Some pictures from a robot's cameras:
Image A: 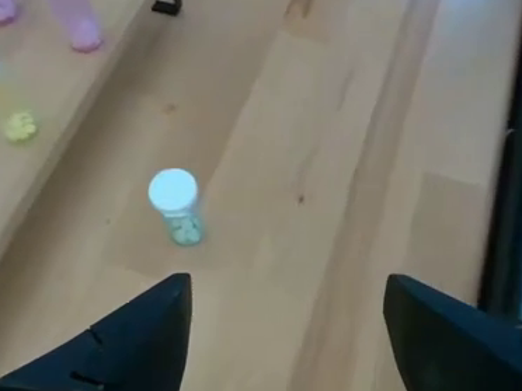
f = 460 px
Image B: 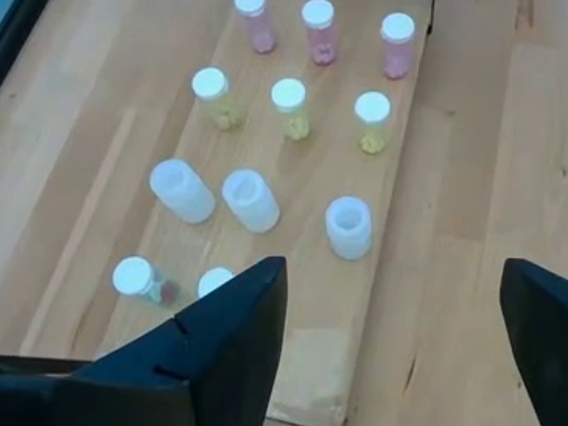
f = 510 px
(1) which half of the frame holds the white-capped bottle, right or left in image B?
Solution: left
